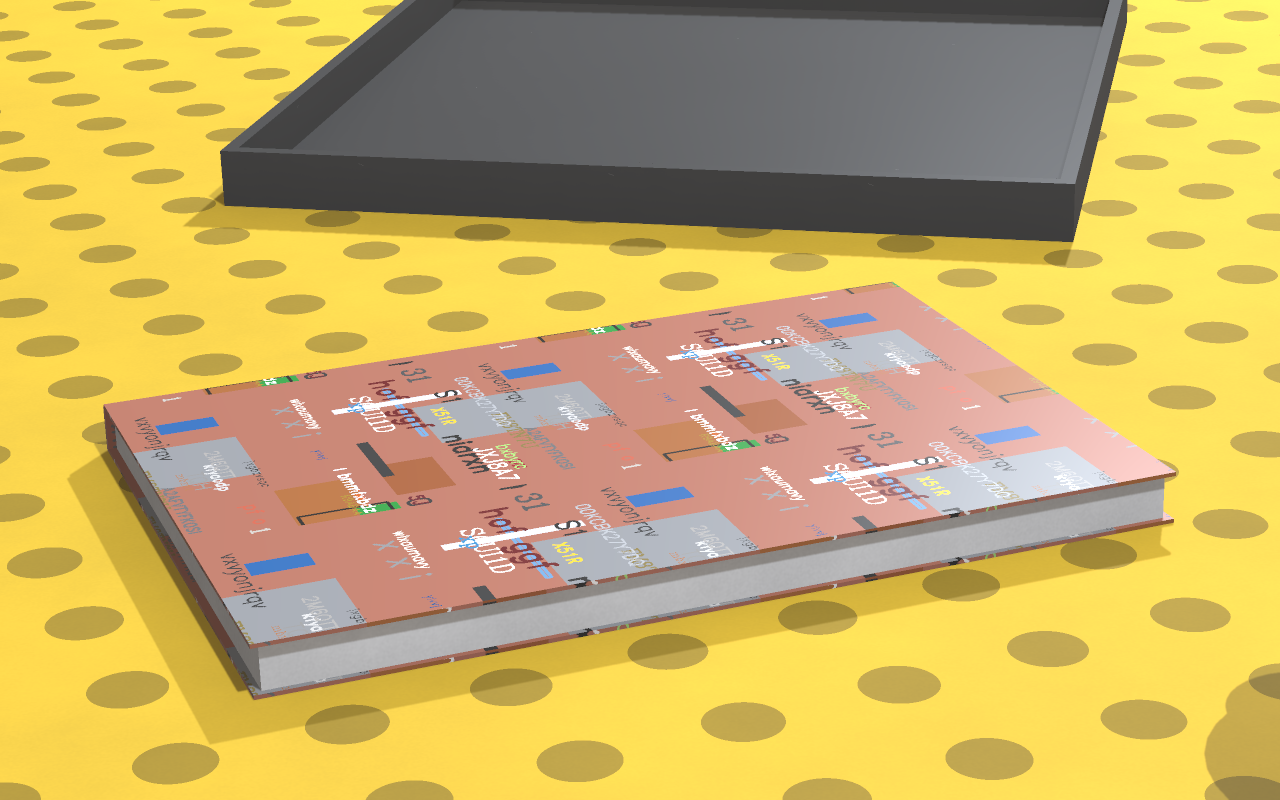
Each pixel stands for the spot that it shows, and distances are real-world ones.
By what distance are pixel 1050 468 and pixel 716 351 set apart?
0.111 metres

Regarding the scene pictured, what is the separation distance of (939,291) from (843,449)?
15.1 cm

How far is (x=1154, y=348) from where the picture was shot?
76.9 centimetres

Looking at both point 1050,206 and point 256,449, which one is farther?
point 1050,206

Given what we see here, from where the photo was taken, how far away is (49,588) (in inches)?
25.40

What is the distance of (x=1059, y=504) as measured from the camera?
0.652 meters

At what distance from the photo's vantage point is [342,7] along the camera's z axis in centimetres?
115.2

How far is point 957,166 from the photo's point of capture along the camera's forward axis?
36.15 inches

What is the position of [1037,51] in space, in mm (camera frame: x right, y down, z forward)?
(144, -126, 1049)

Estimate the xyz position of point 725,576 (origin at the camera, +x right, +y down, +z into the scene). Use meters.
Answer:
(0.018, 0.038, 0.625)

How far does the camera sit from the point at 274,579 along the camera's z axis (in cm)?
61.6

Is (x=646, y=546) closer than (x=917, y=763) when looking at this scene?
No

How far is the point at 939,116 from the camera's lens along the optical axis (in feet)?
3.190

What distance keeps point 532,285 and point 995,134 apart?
0.198m

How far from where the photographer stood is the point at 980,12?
110.2 centimetres

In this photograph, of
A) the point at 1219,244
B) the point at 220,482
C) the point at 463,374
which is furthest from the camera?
the point at 1219,244

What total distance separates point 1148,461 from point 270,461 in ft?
0.669
